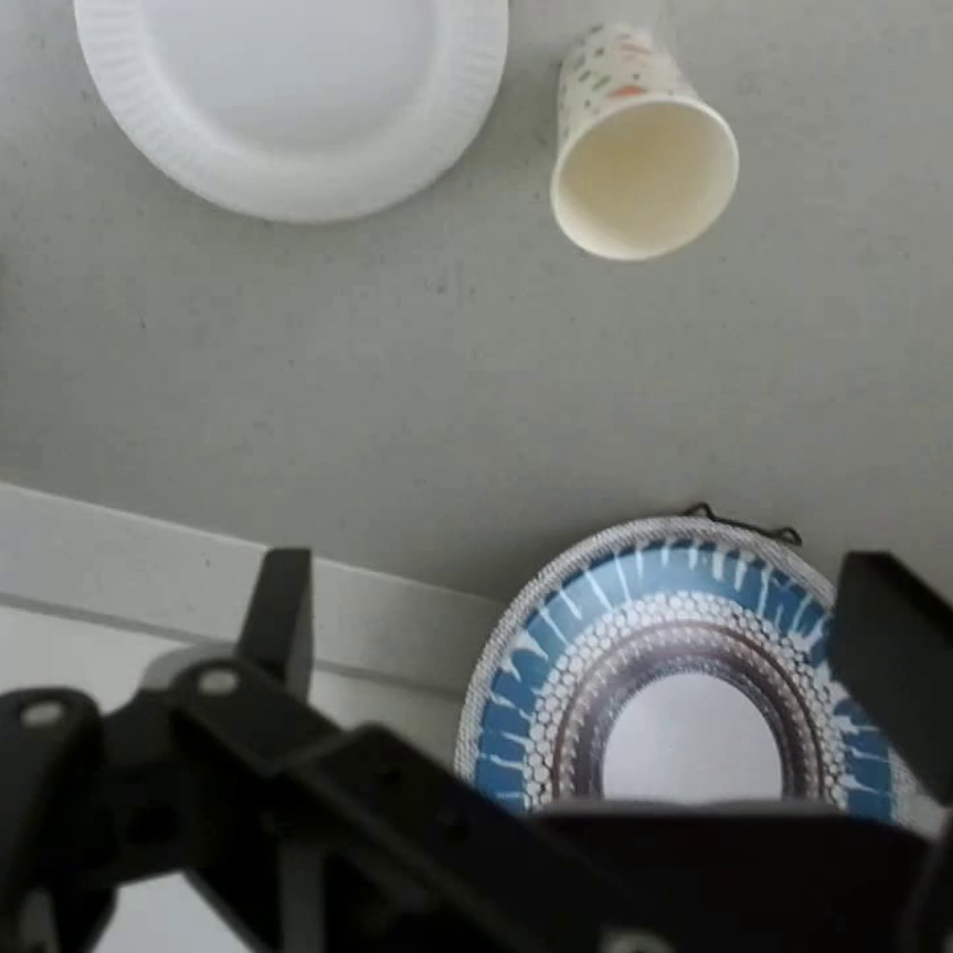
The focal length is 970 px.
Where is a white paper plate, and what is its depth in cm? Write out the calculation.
Location: (293, 80)
Edge pixels: (109, 111), (489, 111)
Apparent size = 489 - 109 = 380 px
True size ≈ 20.5 cm
Depth = focal length × true size / apparent size = 970 × 20.5 / 380 = 52.3 cm
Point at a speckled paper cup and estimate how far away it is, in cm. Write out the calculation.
Location: (641, 174)
Edge pixels: (556, 136), (738, 151)
Apparent size = √((738 - 556)² + (151 - 136)²) = 183 px
True size ≈ 8.3 cm
Depth = focal length × true size / apparent size = 970 × 8.3 / 183 = 44.0 cm
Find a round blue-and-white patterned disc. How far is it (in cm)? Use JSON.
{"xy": [691, 735], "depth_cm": 79.3}
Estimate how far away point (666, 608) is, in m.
0.80
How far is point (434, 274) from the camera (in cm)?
62.6
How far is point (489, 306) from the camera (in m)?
0.64
